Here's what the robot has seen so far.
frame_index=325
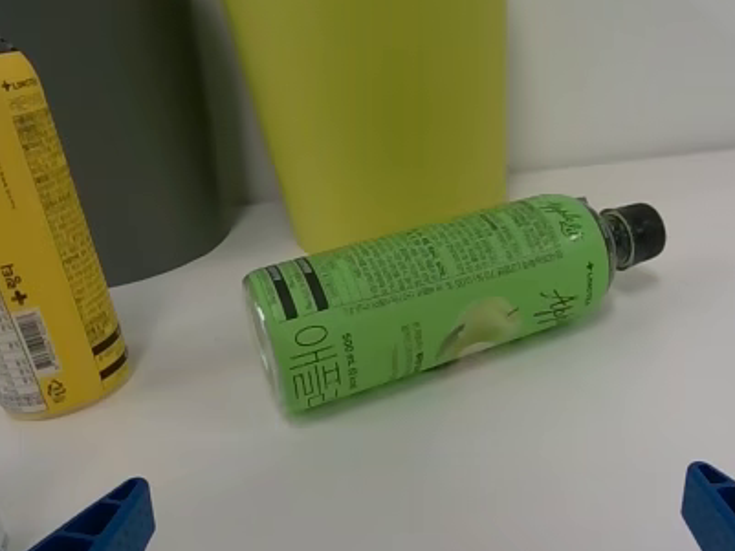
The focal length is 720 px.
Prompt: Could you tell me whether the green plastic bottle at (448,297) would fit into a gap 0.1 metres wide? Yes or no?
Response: Yes.

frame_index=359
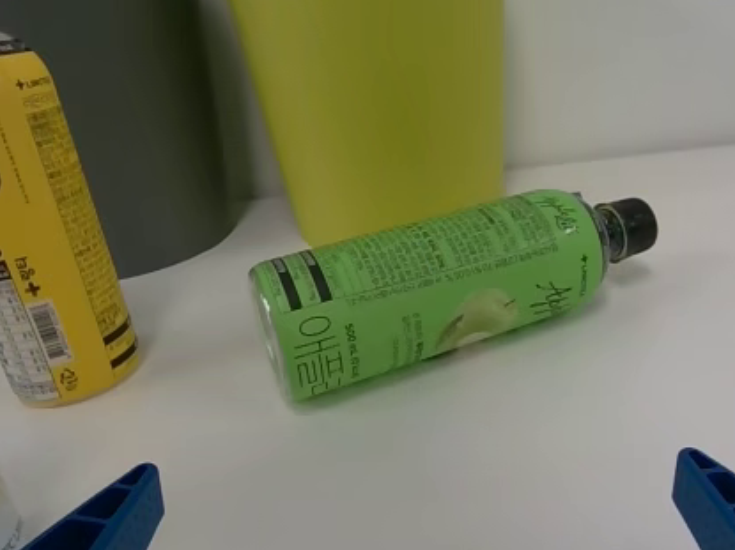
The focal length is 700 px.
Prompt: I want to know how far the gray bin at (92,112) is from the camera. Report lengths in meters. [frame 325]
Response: 0.444

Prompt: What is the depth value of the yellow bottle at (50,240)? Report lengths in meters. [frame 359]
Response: 0.312

